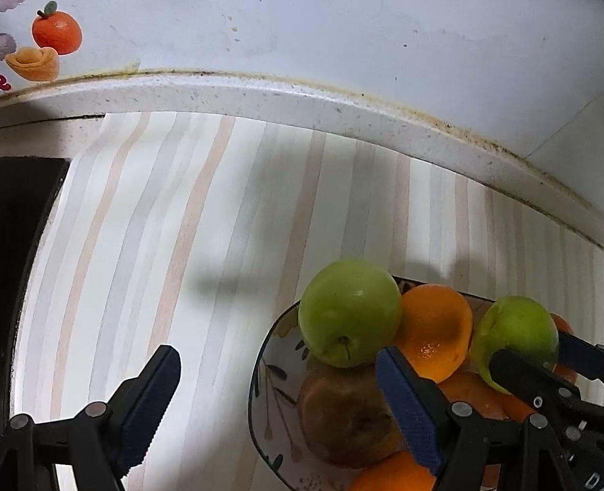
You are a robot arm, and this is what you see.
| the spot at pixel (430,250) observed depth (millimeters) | 231 |
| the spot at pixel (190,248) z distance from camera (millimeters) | 208 |
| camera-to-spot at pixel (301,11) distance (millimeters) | 151 |
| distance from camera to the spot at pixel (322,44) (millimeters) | 177 |
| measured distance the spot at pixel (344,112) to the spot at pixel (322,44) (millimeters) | 62 |
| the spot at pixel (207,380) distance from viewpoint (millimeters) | 181 |
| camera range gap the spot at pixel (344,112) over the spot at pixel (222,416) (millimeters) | 51 |
